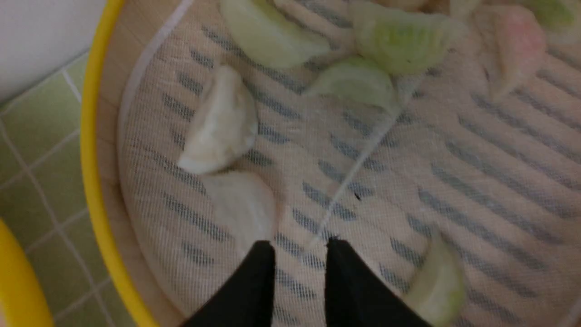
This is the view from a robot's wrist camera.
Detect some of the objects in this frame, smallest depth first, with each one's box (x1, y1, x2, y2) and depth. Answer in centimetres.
1. yellow plastic container: [0, 219, 53, 327]; 14.2 cm
2. yellow plastic container: [81, 0, 185, 327]; 17.6 cm
3. pale green vegetable wedge: [403, 229, 466, 327]; 18.2 cm
4. white vegetable wedge: [177, 65, 258, 174]; 18.7 cm
5. white vegetable wedge: [202, 171, 279, 258]; 19.6 cm
6. pale green vegetable wedge: [350, 0, 467, 74]; 19.7 cm
7. pale green vegetable wedge: [220, 0, 330, 68]; 19.9 cm
8. pale green vegetable wedge: [305, 56, 394, 108]; 20.2 cm
9. white vegetable wedge: [474, 5, 547, 102]; 20.7 cm

